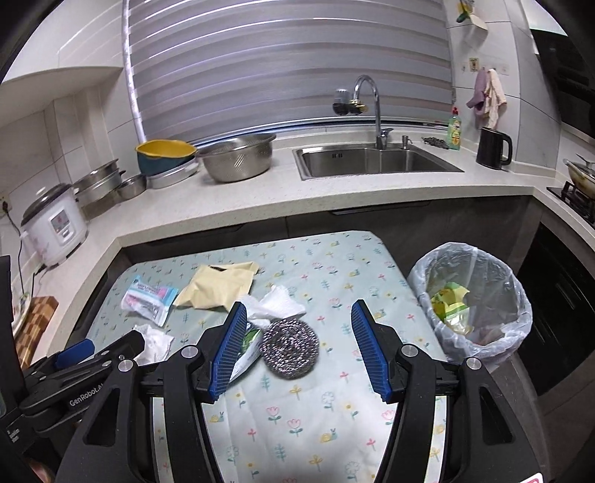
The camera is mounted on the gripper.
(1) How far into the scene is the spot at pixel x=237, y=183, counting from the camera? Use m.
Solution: 0.666 metres
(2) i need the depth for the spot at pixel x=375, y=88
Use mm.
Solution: 711 millimetres
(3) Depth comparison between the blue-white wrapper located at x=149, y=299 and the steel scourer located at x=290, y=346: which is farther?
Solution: the blue-white wrapper
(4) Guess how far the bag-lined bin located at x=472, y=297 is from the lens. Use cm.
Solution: 42.3 centimetres
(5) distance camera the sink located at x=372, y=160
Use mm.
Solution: 936 millimetres
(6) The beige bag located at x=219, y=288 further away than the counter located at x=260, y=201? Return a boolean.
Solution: false
